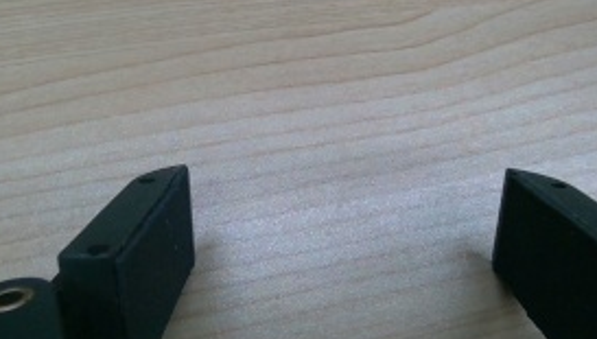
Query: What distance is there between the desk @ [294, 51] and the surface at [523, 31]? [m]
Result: ~0.070 m
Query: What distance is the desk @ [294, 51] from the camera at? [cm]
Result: Estimated at 14.1 cm.
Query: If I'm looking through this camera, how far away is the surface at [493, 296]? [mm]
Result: Depth: 107 mm.
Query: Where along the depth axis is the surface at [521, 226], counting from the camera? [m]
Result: That's 0.086 m.
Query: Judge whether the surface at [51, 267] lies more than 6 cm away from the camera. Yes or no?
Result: Yes.
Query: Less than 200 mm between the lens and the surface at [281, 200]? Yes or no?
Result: Yes.
